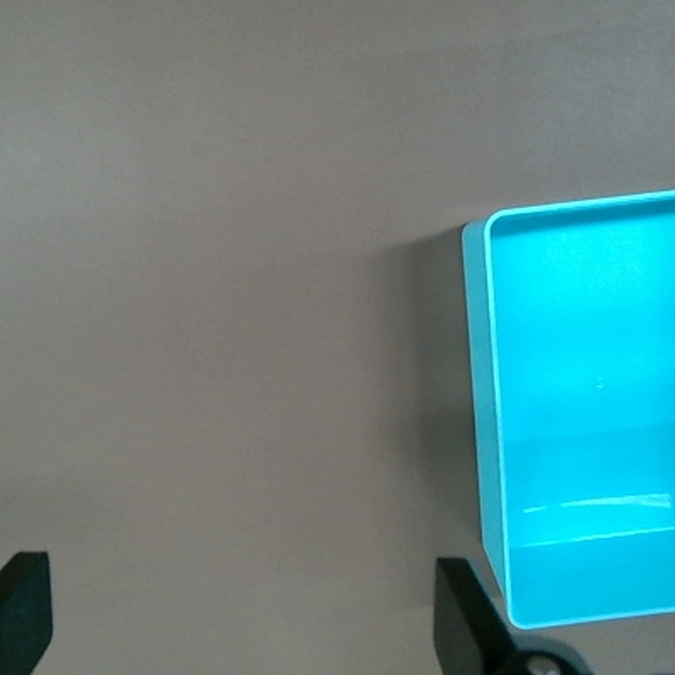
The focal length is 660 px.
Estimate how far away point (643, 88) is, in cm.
53.0
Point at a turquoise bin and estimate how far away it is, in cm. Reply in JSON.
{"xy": [647, 329], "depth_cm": 56.6}
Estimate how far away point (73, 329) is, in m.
0.563
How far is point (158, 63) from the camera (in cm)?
52.5
